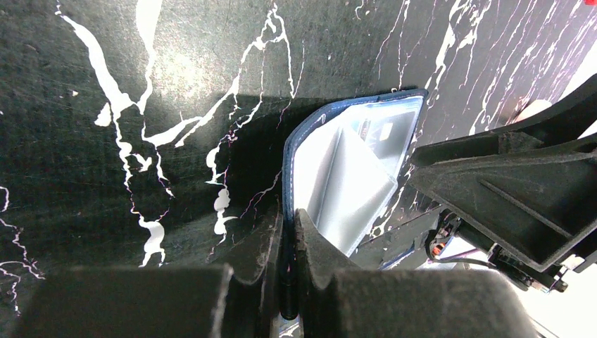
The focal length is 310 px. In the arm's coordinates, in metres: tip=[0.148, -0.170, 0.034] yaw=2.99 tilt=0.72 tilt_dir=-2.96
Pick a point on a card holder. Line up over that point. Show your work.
Card holder: pixel (352, 165)
Spot straight below the gripper: (263, 186)
Offset right in the picture ~ 0.051 m
Offset up in the picture ~ -0.001 m
Picture right, in the arm's axes = (cos(yaw), sin(yaw)) = (cos(2.99), sin(2.99)) = (-0.989, 0.151)
Picture up, in the arm's axes = (-sin(yaw), cos(yaw)) = (-0.151, -0.989)
Move = offset right * picture right + offset up * picture up = 0.051 * (-0.989, 0.151) + (-0.001) * (-0.151, -0.989) = (-0.050, 0.009) m
Goal = tip + move = (0.148, -0.170) + (-0.050, 0.009) = (0.098, -0.161) m
Length of the move = sqrt((-0.050)**2 + 0.009**2) = 0.051 m
Already lined up (within 0.02 m)? 0.051 >= 0.02, so no
